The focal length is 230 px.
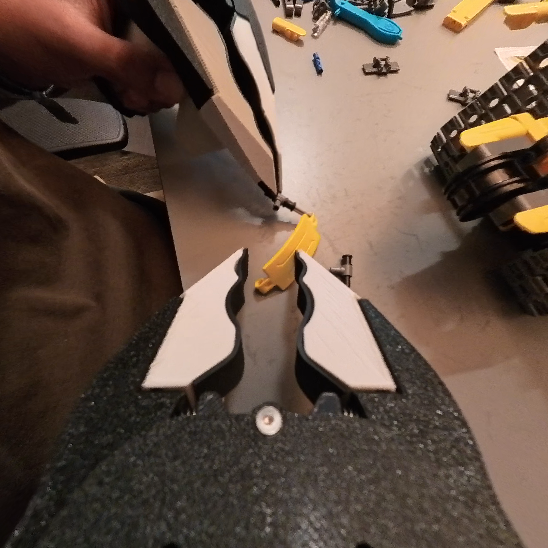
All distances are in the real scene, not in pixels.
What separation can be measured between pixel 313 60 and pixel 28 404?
13.48 inches

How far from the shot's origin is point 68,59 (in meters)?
0.131

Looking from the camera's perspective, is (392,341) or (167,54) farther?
(167,54)

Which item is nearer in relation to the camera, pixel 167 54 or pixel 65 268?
pixel 167 54

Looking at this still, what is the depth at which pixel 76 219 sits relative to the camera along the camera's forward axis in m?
0.150

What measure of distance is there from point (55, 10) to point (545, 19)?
0.912 feet

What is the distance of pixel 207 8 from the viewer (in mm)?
131

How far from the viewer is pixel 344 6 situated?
0.252 m

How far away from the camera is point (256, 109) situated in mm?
146

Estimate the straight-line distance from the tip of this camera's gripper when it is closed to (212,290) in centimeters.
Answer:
6.4

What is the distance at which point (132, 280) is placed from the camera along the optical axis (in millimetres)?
156

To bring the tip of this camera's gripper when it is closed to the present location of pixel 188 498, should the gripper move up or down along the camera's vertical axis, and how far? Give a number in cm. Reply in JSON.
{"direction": "down", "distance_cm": 5.5}

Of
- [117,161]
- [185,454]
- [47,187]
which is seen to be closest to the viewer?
[185,454]

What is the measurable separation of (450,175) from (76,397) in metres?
0.290

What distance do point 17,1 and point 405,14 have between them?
0.363 metres

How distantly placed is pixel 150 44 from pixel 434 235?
0.223 metres

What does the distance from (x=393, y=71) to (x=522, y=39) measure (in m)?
0.181

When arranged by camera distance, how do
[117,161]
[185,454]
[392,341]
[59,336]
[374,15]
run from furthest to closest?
[117,161] > [374,15] > [59,336] > [392,341] > [185,454]

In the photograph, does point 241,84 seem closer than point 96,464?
No

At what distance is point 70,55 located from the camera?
0.420ft

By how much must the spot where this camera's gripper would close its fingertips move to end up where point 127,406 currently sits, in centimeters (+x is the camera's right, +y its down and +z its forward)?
(-3.7, 4.8, -9.5)

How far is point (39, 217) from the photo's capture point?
130mm

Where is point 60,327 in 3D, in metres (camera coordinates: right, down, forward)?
(-0.115, 0.029, 0.124)

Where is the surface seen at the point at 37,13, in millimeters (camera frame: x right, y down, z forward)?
(-123, -135, 119)

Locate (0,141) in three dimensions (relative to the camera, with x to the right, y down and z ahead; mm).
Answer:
(-164, -79, 137)

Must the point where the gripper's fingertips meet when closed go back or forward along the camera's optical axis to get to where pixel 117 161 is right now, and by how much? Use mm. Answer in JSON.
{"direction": "forward", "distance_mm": 845}

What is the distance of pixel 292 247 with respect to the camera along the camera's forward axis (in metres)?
0.157
